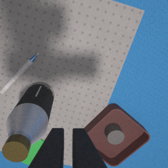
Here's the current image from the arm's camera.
[request] Estimate depth: the spot at 104,95. I need it in millimeters. Tell me briefly.
[reply] I'd estimate 343 millimetres.
[request] Estimate depth: the spot at 118,86. I need it in millimeters. Tell me briefly.
[reply] I'd estimate 339 millimetres.
[request] Estimate depth: the tray near 128,129. I need it in millimeters. Tell me briefly.
[reply] I'd estimate 373 millimetres.
[request] Estimate depth: the bottle near 28,121. I need it in millimeters. Tell me briefly.
[reply] I'd estimate 200 millimetres.
[request] Estimate depth: the cylinder near 114,134. I need it in millimeters. Tell me briefly.
[reply] I'd estimate 340 millimetres.
[request] Estimate depth: the pen near 18,74. I need it in millimeters. Tell me briefly.
[reply] I'd estimate 301 millimetres.
